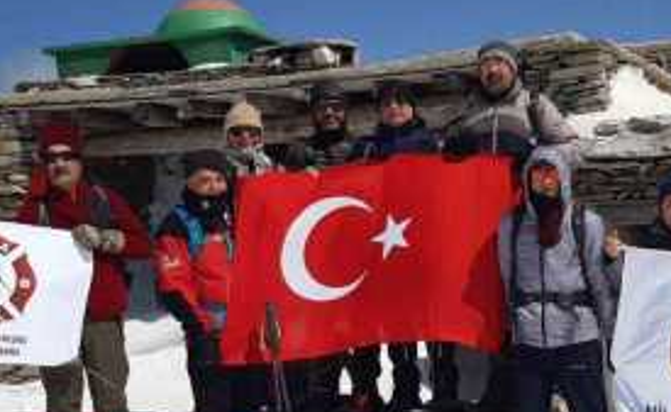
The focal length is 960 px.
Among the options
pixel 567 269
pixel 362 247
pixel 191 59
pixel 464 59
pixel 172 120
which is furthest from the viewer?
pixel 191 59

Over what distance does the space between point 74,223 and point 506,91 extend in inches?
105

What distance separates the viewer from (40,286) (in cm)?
561

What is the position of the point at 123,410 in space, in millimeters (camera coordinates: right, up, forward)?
(-1123, -1107, 5639)

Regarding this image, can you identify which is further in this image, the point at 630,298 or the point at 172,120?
the point at 172,120

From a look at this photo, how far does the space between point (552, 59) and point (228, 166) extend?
15.9 ft

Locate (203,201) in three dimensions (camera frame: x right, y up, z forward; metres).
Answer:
(-0.75, 0.03, 5.88)

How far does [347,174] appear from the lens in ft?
20.2

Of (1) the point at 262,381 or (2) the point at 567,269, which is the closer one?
(2) the point at 567,269

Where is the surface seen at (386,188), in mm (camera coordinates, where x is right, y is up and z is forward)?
(322, 106, 6037)

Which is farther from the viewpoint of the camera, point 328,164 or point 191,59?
point 191,59

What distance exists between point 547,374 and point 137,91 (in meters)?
7.50

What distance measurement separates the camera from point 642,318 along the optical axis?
17.0 feet

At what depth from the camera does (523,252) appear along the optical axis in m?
5.21

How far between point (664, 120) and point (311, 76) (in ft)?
12.9

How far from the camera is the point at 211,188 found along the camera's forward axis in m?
5.83

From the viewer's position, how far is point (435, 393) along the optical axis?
671 cm

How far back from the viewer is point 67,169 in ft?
18.5

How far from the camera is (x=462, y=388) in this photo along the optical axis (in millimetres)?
8264

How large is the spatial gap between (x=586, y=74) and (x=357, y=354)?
4.32m

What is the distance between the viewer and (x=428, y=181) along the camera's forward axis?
5.89 metres

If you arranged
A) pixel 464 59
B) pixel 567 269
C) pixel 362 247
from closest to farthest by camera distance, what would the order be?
1. pixel 567 269
2. pixel 362 247
3. pixel 464 59

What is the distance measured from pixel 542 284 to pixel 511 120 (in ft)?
4.38
